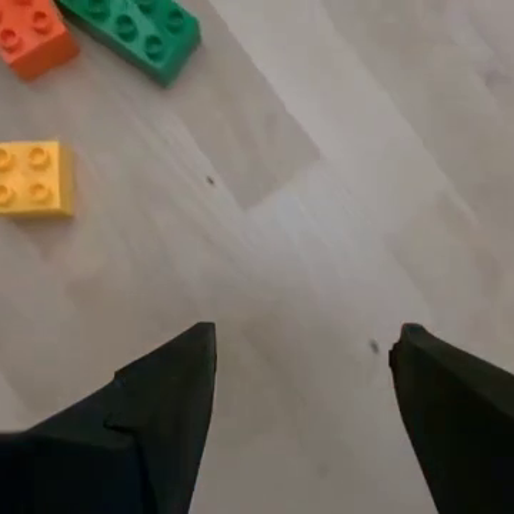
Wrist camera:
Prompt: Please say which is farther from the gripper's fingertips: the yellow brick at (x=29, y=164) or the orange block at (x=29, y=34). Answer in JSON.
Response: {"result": "orange block"}

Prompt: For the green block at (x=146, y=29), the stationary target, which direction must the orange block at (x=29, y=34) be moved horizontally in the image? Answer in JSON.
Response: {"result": "right"}

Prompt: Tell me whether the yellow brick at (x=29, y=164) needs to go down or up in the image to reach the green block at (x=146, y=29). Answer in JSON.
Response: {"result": "up"}

